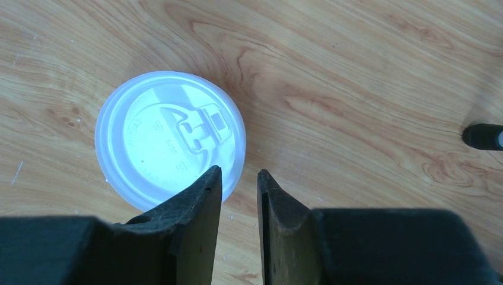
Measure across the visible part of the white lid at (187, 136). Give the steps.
Real size ≈ 9.3 cm
Edges: (95, 148), (243, 129)
Size in pixels = √((243 − 95)² + (148 − 129)²) = 149 px
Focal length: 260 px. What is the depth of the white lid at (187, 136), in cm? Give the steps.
Distance = focal length × real size ÷ size in pixels = 260 × 9.3 ÷ 149 = 16.2 cm
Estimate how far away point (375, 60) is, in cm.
18.5
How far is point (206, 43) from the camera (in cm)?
18.1
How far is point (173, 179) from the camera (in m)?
0.173
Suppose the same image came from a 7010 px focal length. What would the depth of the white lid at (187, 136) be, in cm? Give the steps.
Distance = focal length × real size ÷ size in pixels = 7010 × 9.3 ÷ 149 = 437.5 cm
